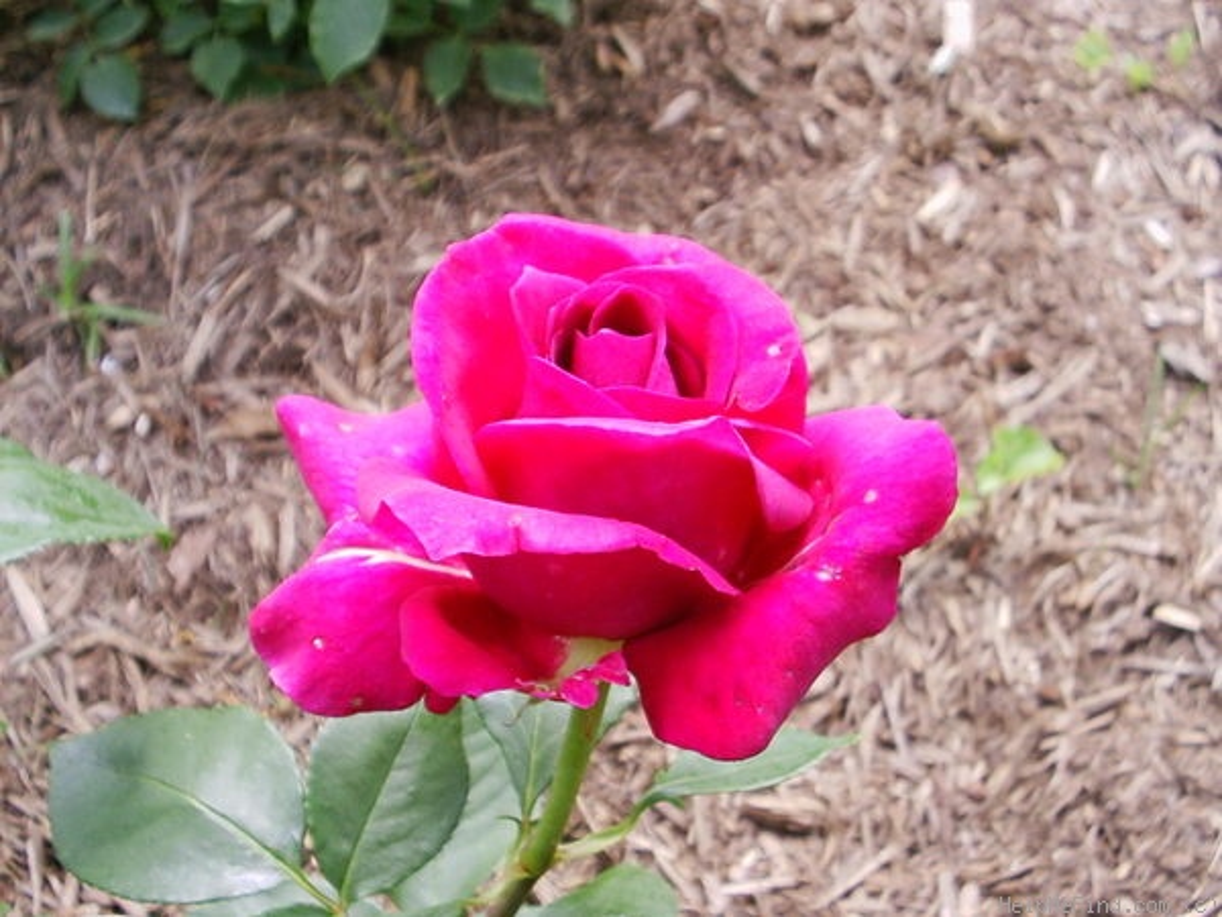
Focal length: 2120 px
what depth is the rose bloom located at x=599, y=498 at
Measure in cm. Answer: 30.0
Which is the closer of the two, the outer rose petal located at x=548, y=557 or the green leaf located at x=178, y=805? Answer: outer rose petal
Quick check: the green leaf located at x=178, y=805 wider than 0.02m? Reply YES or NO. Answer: YES
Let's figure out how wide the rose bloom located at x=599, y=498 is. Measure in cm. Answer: 10.4
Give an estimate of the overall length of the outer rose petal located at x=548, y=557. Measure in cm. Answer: 5.4
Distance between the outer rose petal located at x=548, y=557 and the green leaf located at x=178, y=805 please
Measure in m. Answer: 0.118
